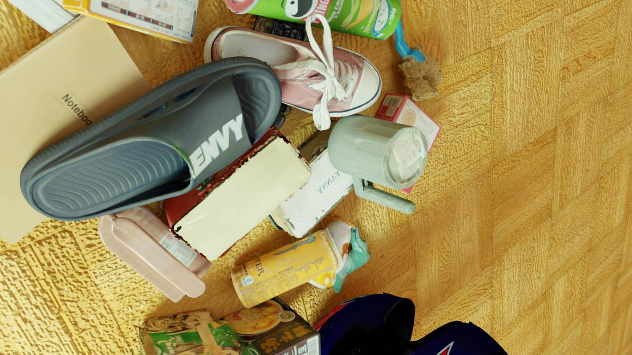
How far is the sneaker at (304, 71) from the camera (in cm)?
51.8
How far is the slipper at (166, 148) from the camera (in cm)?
43.9
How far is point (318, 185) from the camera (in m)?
0.607
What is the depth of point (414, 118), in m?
0.704
